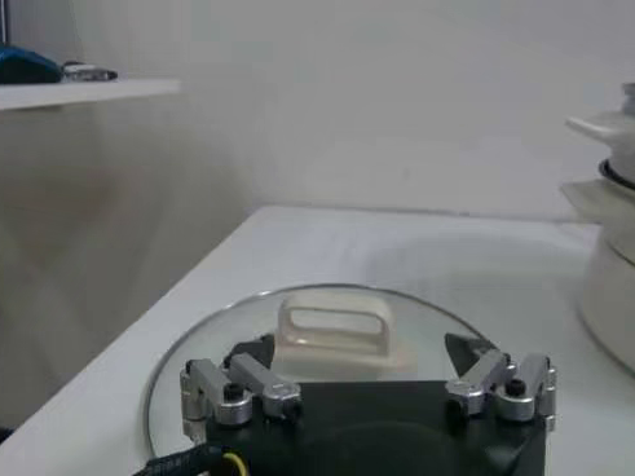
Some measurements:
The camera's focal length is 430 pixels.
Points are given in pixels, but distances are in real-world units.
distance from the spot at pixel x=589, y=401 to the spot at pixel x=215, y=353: 30.2 centimetres
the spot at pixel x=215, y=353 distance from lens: 37.3 centimetres
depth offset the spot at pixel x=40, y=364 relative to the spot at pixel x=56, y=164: 22.9 centimetres
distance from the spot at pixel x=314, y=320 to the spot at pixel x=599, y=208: 24.2 centimetres
